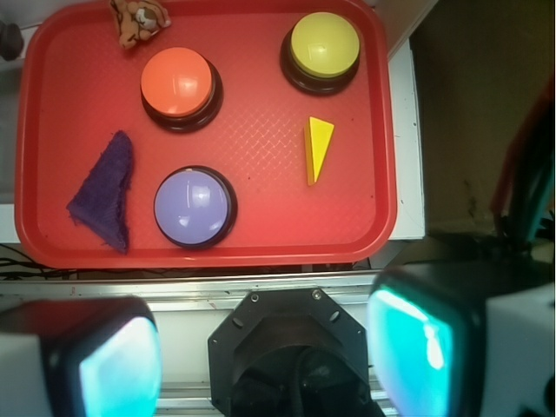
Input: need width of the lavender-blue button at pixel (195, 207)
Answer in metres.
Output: 0.080 m wide.
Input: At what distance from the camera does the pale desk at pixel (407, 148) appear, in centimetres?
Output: Depth: 31.7 cm.
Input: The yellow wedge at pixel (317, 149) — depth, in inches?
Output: 11.0 in from the camera.
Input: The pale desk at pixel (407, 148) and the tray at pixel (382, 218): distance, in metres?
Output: Looks like 0.088 m.
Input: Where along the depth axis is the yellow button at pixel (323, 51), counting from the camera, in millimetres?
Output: Roughly 286 mm from the viewpoint.
